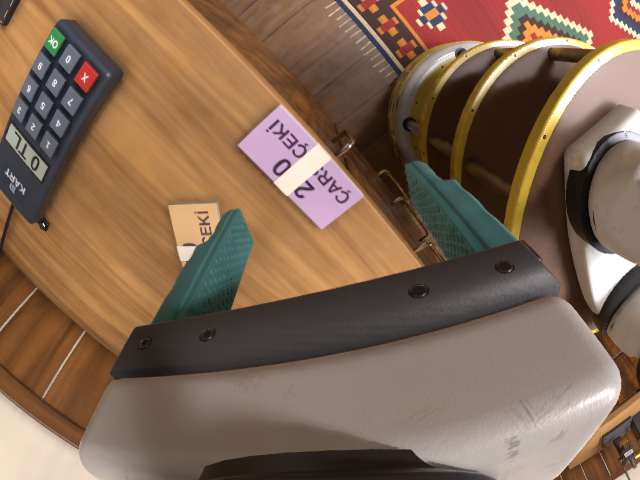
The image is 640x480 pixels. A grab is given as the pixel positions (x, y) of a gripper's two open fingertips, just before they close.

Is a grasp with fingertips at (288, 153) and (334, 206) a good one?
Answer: No

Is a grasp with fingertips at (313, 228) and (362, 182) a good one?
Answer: No

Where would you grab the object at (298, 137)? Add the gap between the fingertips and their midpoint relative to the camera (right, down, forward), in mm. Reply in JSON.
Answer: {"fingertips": [[275, 192], [329, 144]], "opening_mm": 90, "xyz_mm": [-22, -86, 389]}

